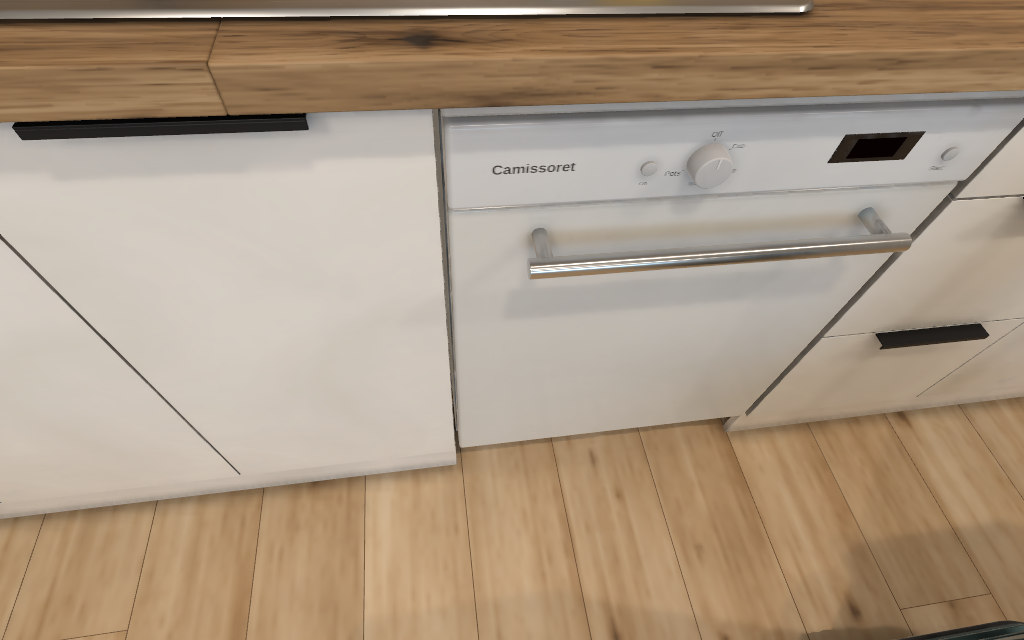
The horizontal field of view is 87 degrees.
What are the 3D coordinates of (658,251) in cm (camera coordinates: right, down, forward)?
(15.5, -7.2, 56.7)

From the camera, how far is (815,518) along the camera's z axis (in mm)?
1112

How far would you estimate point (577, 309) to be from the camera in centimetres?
71.6

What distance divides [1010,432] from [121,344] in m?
1.759

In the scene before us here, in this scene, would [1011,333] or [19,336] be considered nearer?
[19,336]

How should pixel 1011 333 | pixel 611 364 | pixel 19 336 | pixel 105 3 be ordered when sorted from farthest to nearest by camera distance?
pixel 1011 333 > pixel 611 364 > pixel 19 336 > pixel 105 3

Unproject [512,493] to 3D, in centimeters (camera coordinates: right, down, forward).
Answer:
(0.1, 35.7, 110.5)

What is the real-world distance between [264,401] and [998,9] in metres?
0.944

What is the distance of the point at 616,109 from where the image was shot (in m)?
0.476

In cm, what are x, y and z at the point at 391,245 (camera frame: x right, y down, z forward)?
(-12.7, -7.8, 56.5)

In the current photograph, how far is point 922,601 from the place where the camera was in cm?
103.1

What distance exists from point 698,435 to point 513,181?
2.939 feet

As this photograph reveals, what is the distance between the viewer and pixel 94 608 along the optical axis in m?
0.943

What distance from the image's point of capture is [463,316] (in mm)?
691

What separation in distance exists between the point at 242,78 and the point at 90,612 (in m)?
1.043

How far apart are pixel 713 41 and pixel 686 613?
96.9 cm

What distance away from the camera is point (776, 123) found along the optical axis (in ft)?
1.663

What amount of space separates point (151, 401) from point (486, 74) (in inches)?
25.96

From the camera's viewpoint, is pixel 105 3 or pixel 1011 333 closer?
pixel 105 3

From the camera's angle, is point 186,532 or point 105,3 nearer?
point 105,3

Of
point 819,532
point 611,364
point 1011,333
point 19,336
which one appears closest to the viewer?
point 19,336

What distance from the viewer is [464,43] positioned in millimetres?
394

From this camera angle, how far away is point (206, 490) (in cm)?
105.1
